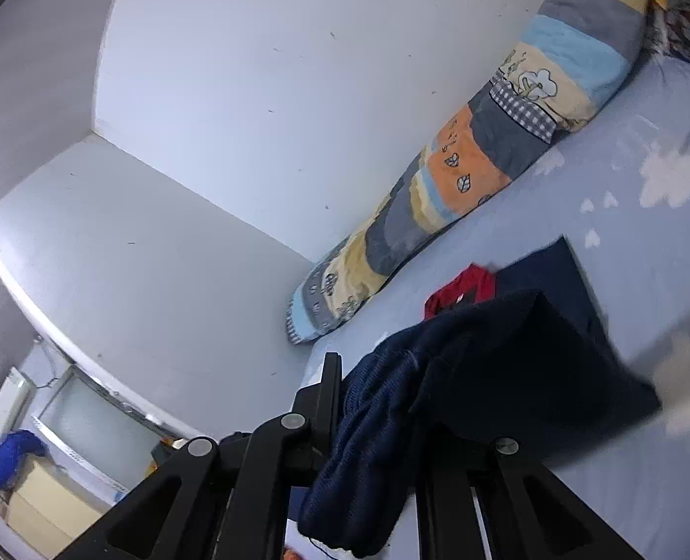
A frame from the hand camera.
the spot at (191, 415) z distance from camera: 92.9 cm
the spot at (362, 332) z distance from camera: 90.8 cm
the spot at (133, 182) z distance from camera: 128.8 cm
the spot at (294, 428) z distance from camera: 7.2 cm
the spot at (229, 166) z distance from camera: 134.6 cm
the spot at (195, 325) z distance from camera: 112.8 cm
